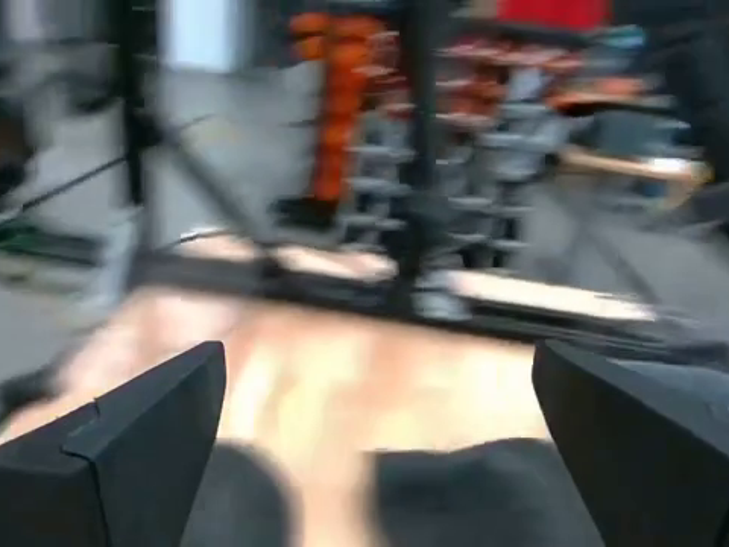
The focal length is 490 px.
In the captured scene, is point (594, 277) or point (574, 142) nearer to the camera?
point (574, 142)

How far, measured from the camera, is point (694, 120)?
1.272 ft

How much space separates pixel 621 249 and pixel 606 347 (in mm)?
2962

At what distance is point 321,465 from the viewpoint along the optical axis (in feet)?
1.429

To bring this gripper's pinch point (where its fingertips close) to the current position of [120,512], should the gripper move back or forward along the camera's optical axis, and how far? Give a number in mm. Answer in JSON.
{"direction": "back", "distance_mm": 48}

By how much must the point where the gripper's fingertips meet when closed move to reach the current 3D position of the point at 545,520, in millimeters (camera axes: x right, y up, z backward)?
(133, -167, -261)

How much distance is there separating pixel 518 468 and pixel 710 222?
0.763 ft

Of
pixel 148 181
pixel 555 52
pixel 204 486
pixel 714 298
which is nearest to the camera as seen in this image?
pixel 204 486

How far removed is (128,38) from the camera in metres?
0.519

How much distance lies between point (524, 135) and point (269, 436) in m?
1.969

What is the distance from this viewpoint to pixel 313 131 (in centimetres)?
253.7

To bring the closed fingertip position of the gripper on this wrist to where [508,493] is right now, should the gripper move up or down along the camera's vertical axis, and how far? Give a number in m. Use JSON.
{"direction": "down", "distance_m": 0.154}

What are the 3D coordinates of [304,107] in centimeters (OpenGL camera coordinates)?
(-32.4, 88.4, -255.3)

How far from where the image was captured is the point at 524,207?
7.437 ft

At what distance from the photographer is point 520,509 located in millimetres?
376

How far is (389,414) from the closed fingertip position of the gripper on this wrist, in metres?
0.418

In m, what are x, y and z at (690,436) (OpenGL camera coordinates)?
(0.043, -0.021, -0.066)

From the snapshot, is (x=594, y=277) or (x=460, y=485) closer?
(x=460, y=485)

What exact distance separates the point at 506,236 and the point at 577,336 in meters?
1.739

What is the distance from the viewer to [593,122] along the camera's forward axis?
209.5 centimetres

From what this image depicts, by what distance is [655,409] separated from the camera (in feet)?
0.238

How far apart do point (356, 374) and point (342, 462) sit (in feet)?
0.412

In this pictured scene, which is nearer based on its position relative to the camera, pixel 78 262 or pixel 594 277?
pixel 78 262

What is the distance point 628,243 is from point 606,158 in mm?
1510

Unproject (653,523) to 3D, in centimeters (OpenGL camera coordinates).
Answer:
(4.2, -3.7, -7.3)

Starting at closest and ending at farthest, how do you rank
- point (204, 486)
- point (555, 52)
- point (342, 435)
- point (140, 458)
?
point (140, 458) → point (204, 486) → point (342, 435) → point (555, 52)

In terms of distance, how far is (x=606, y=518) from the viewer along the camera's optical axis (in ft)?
0.274
